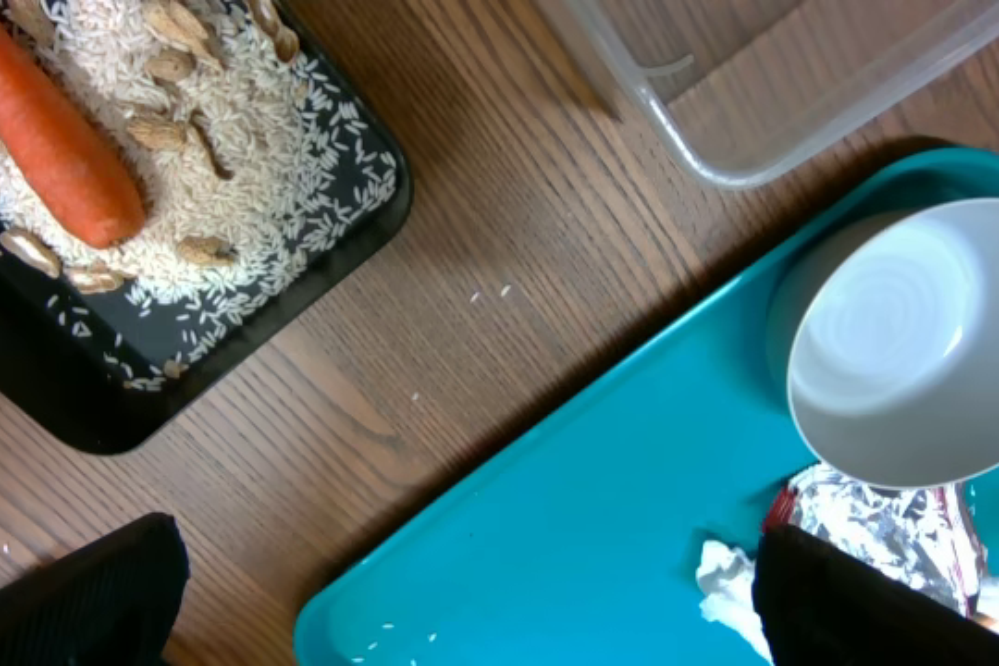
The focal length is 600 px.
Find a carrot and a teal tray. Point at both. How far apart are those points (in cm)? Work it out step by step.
Carrot: at (69, 163), depth: about 21.4 cm
Teal tray: at (537, 572), depth: about 31.9 cm
Difference across the image: about 26.0 cm
Depth difference = 31.9 - 21.4 = 10.5 cm
Total distance = sqrt(difference across the image^2 + depth difference^2) = sqrt(26.0^2 + 10.5^2) = 28.0 cm
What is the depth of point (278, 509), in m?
0.308
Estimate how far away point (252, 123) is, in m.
0.233
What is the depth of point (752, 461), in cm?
29.5
